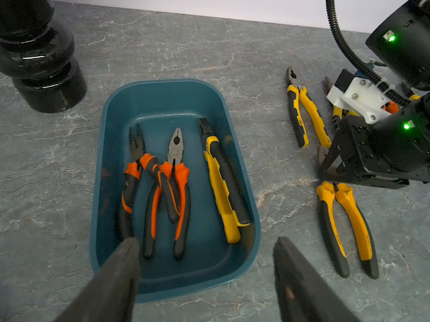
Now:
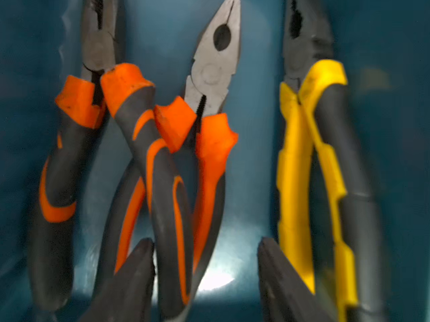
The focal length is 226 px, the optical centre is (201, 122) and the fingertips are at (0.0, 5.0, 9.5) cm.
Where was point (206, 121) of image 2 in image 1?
[176, 166]
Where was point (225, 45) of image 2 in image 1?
[178, 142]
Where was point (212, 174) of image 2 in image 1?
[182, 183]
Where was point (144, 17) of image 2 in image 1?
[150, 142]
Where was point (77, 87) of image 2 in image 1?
[131, 165]
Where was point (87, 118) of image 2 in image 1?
[135, 174]
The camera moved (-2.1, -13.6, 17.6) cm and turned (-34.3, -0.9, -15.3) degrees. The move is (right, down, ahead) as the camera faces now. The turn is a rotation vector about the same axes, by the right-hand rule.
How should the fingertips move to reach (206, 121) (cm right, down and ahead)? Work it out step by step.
Same point in image 1: (176, 166)
Lens distortion: small
With the camera's turn undone = (176, 166) rotated by (34.3, 0.9, 15.3) degrees = (186, 18)
Shift in y = 18 - 121 = -103 px
Pixels from centre = 18 - 122 = -104 px
Depth = (focal length * move down - pixels from centre * move ahead) / shift = (226 * (-13.6) - (-104) * 17.6) / (-103) = (-3073.6 - (-1830.4)) / (-103) = -1243.2 / (-103) = 12.1 cm
Right of the camera = (x - centre x) * depth / focal length = (206 - 201) * 12.1 / 226 = 0.3 cm
Down from the camera = (y - centre y) * depth / focal length = (121 - 122) * 12.1 / 226 = -0.1 cm
Offset = (right, down, depth) - fingertips = (0.3, -0.1, 12.1) - (0.0, 5.0, 9.5) = (0.3, -5.1, 2.6) cm
Between the fingers? no
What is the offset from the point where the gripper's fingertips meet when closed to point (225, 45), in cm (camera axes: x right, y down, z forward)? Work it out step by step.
Same point in image 1: (178, 142)
Lens distortion: small, but non-square pixels can throw off triangulation
Depth by eye ≈ 11.7 cm
Right of the camera ≈ 1.2 cm
Down from the camera ≈ -3.7 cm
Offset = (right, down, depth) - fingertips = (1.2, -3.7, 11.7) - (0.0, 5.0, 9.5) = (1.2, -8.7, 2.2) cm
Between the fingers? no
